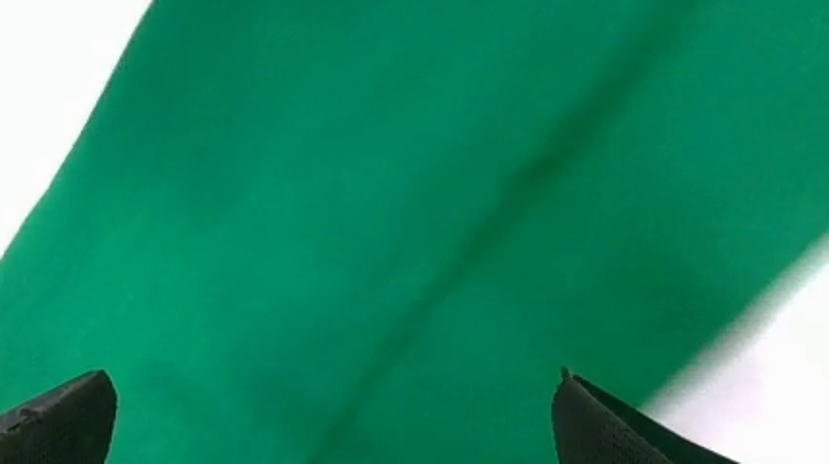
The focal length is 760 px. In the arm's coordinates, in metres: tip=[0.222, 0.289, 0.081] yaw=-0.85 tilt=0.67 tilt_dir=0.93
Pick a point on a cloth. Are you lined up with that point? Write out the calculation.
Cloth: at (459, 166)
Where the gripper would land, going straight down: (377, 314)
Gap right in the picture ≈ 0.021 m
Gap up in the picture ≈ 0.041 m
Picture right, in the arm's axes = (cos(yaw), sin(yaw)) = (cos(-0.85), sin(-0.85)) = (0.660, -0.751)
Picture up, in the arm's axes = (-sin(yaw), cos(yaw)) = (0.751, 0.660)
Move = gap right * picture right + gap up * picture up = 0.021 * (0.660, -0.751) + 0.041 * (0.751, 0.660) = (0.045, 0.011) m
Target = tip + move = (0.222, 0.289) + (0.045, 0.011) = (0.267, 0.300) m
Distance to move = sqrt(0.045^2 + 0.011^2) = 0.046 m
Lined up (within 0.02 m)? 0.046 >= 0.02, so no
